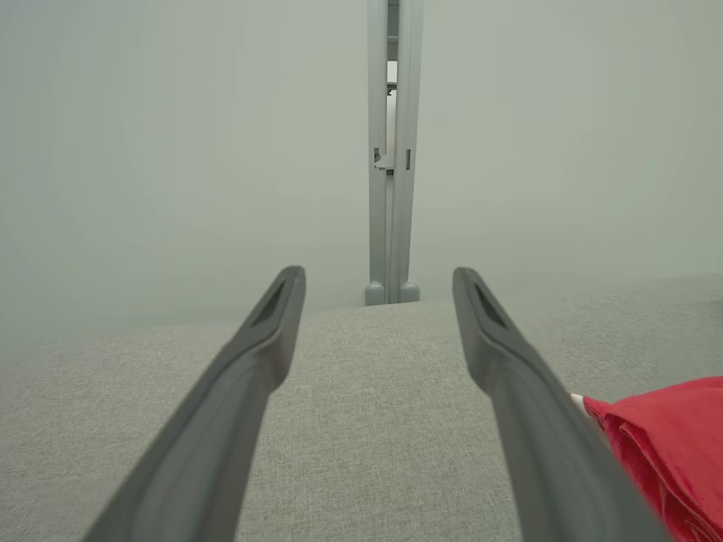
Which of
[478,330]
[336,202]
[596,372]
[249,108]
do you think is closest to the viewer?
[478,330]

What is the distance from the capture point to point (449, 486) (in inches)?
8.52

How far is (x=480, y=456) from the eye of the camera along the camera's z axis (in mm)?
233

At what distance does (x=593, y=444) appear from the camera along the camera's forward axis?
5.9 centimetres

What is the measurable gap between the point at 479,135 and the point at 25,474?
0.689 metres

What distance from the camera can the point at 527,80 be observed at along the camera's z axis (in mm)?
601

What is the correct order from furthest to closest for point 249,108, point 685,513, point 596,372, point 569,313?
point 249,108, point 569,313, point 596,372, point 685,513

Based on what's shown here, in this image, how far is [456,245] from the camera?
71.7cm

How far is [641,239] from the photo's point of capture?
77.5 cm

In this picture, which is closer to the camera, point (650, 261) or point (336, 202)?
point (336, 202)

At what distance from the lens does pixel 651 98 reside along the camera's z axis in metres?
0.642

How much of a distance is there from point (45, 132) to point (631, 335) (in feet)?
2.662

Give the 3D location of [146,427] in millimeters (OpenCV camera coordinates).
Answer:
(-151, 111, 262)

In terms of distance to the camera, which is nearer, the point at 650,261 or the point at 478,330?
the point at 478,330

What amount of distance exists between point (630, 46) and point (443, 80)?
0.348 metres

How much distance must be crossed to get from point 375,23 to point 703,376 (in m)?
0.596

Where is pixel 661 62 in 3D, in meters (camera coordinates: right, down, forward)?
(0.546, -0.379, 0.617)

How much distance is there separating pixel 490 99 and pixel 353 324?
1.543 ft

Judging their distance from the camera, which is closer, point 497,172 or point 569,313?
point 569,313

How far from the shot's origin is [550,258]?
0.761 metres

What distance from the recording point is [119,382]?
0.307 metres

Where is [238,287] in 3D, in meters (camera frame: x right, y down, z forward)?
(-0.229, 0.029, 0.694)

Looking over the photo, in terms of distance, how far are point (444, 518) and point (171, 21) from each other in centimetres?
65.9
